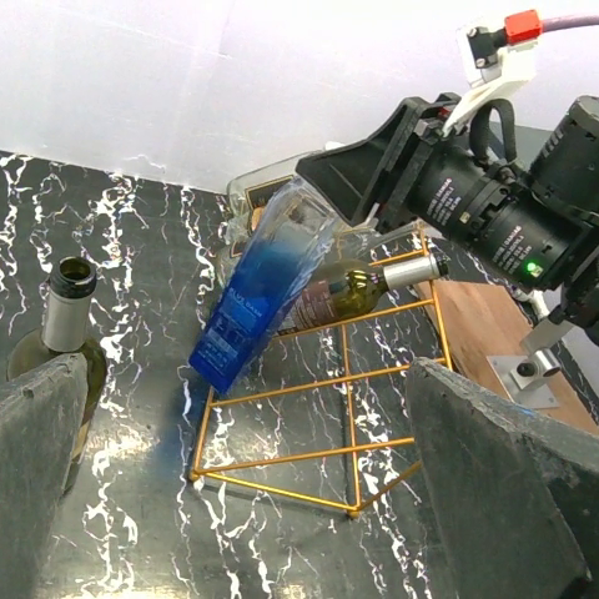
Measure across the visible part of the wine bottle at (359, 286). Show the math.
True span ≈ 6.4 cm
Edges: (352, 259), (367, 312)
Apparent span = √((367 − 352)² + (312 − 259)²) = 55 px
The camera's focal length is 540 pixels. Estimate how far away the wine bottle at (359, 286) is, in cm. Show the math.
Distance from the camera = focal length × true span / apparent span = 540 × 6.4 / 55 = 62.8 cm
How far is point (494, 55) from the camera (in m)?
0.326
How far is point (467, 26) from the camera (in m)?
0.337
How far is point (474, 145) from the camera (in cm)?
36.7
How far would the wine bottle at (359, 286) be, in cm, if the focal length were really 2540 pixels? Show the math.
Distance from the camera = focal length × true span / apparent span = 2540 × 6.4 / 55 = 295.6 cm
